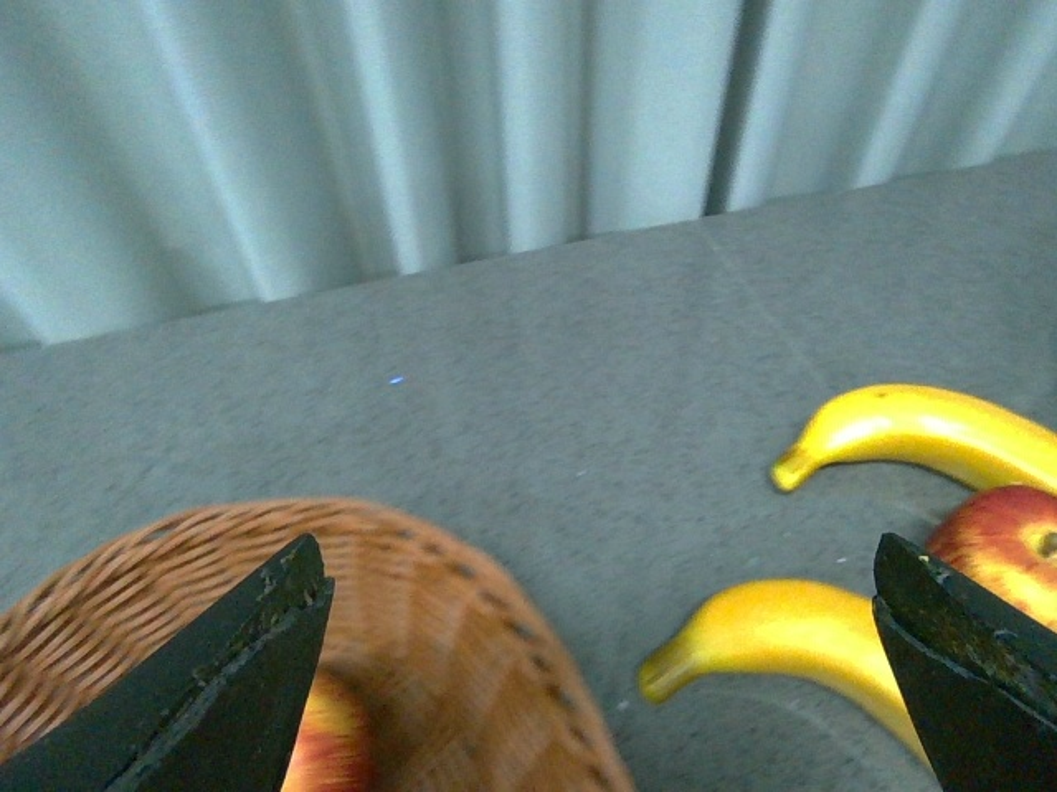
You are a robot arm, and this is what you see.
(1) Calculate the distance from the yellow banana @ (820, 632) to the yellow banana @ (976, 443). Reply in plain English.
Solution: Just about 14.0 cm.
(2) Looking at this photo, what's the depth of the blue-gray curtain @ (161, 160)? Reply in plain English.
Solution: Close to 40.9 cm.
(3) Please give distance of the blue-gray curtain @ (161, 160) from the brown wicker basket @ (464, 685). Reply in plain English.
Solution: I'd say 36.9 cm.
